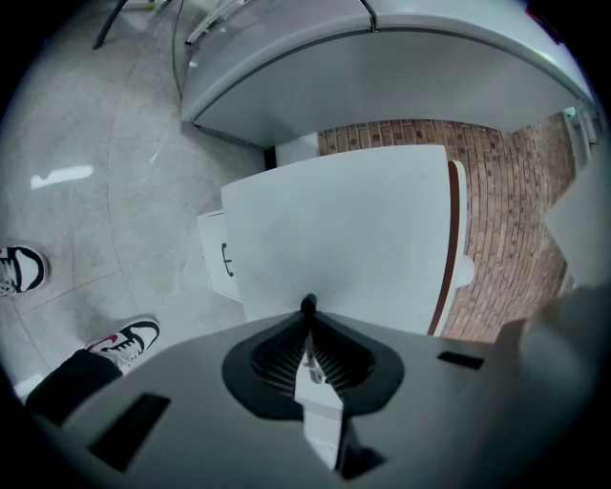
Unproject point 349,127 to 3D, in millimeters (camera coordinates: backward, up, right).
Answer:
(-631, 627, 232)

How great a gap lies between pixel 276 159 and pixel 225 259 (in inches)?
26.24

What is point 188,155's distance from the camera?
1.374 feet

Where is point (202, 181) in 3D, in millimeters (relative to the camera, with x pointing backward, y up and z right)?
(-495, 259, -429)

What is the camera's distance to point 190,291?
18.11 inches

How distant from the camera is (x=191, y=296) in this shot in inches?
18.18

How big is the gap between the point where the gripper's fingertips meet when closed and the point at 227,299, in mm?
665

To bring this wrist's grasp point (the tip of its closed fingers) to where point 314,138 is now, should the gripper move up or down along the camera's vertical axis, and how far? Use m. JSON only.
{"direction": "up", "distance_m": 0.641}

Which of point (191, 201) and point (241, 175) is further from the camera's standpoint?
point (241, 175)

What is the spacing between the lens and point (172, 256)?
0.40 metres

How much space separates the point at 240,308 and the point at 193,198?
22.35 inches

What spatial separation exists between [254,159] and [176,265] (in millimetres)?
680

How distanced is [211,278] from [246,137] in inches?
27.69

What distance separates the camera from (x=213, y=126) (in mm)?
443

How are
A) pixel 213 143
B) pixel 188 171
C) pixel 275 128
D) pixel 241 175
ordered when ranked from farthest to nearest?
1. pixel 241 175
2. pixel 275 128
3. pixel 213 143
4. pixel 188 171

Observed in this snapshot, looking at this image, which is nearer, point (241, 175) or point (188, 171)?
point (188, 171)

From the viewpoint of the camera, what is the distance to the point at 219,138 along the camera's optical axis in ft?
1.72

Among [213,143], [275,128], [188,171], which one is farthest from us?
[275,128]

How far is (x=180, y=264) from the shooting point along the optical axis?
43.2 cm

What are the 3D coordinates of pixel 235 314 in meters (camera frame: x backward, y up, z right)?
(-0.645, -0.357, -0.360)

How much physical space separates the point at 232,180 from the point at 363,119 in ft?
2.27

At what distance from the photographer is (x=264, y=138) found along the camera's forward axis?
0.66 meters

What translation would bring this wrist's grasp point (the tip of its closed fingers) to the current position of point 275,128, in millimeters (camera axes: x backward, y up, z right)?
(-465, 611, -157)

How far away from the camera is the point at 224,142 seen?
555 millimetres

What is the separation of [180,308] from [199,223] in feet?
1.11
